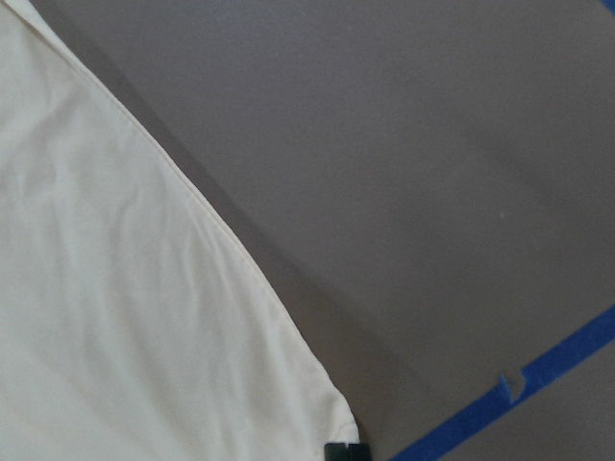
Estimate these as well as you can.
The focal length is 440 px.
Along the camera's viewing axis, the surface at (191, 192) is 202 millimeters out.
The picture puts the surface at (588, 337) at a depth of 169 millimeters.
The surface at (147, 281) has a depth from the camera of 202 millimeters.
